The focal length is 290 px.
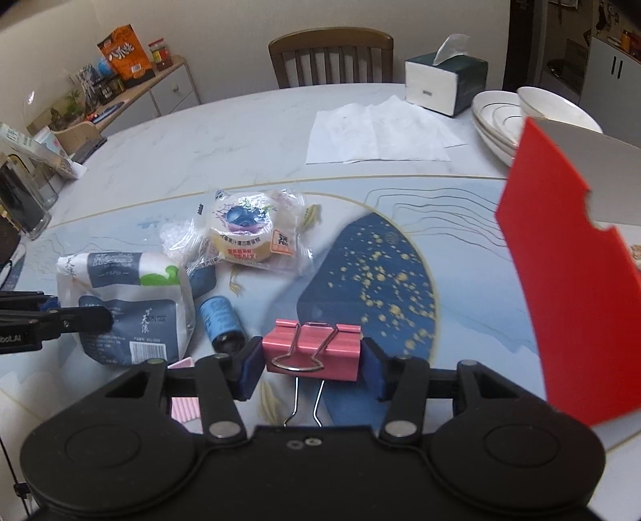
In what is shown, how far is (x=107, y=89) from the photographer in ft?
2.422

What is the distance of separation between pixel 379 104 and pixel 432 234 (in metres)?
0.266

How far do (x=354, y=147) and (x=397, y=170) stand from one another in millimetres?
65

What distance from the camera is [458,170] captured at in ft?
0.941

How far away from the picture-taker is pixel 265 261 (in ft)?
0.745

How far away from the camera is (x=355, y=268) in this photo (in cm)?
23.3

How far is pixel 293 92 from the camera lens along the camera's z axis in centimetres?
46.5

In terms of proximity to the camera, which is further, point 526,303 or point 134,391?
point 526,303

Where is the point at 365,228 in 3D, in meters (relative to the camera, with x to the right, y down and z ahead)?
(0.045, -0.040, 0.255)

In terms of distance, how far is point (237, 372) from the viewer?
10.0cm

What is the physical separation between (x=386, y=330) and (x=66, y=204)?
57.4cm

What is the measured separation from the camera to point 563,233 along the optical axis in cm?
13.9

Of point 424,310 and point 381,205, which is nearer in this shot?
point 424,310

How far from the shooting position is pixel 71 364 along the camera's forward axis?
0.212 metres

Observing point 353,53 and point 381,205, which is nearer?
point 381,205

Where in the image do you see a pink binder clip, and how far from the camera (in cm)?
(313, 345), 13.3 cm

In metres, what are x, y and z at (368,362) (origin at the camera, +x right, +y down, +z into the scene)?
(0.023, 0.037, 0.119)

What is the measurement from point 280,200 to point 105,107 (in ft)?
3.225
